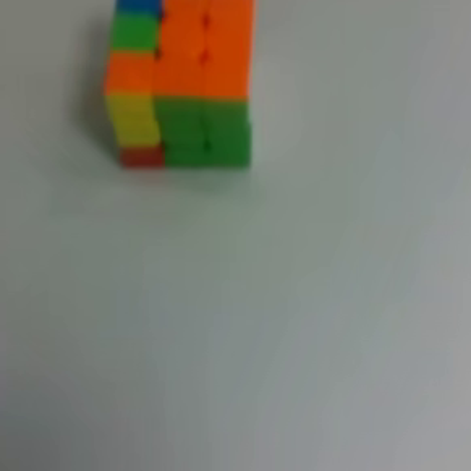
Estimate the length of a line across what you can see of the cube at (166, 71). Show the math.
Actual size ≈ 5.3 cm
Edge pixels: (107, 70), (250, 74)
Size in the image = √((250 - 107)² + (74 - 70)²) = 143 px
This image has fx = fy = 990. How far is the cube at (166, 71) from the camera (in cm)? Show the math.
Distance from the camera = focal length × actual size / size in the image = 990 × 5.3 / 143 = 36.7 cm
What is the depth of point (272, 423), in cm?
36.1
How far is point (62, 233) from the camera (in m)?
0.40
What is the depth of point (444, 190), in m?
0.40
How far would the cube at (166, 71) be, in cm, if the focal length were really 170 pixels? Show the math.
Distance from the camera = focal length × actual size / size in the image = 170 × 5.3 / 143 = 6.3 cm
